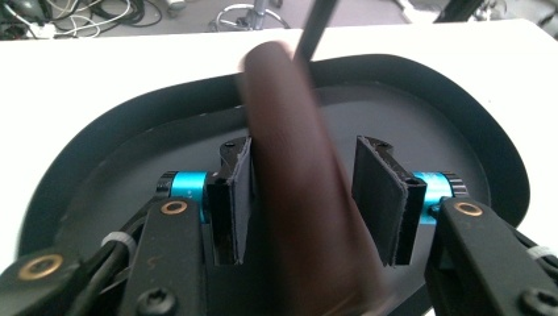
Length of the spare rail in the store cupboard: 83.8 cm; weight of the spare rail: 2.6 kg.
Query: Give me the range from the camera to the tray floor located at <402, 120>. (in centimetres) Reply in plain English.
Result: Roughly 22.8 cm.
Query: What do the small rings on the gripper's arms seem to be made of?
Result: Brass or copper-coloured metal
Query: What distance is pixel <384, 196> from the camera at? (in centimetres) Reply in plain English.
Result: 8.7 cm.
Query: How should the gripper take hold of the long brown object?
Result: Close the two jaws evenly on its sides and keep a steady grip so it doesn't roll or slip.
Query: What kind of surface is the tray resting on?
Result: The tray is resting on a plain white surface that looks like a tabletop.
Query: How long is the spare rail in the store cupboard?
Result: The spare rail is 83.8 cm long.
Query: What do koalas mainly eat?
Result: Koalas mainly eat eucalyptus leaves.
